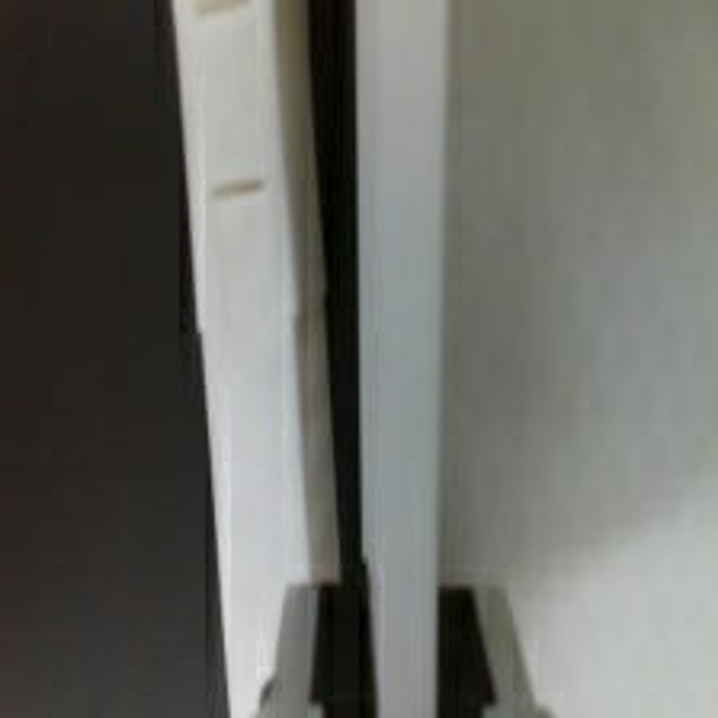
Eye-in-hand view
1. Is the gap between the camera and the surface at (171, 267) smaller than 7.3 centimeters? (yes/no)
no
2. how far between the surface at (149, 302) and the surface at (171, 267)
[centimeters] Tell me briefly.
About 0.9 centimeters apart.
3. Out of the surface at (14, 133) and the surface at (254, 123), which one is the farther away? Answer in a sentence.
The surface at (14, 133) lies farther out.
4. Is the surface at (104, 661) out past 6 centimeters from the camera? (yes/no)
yes
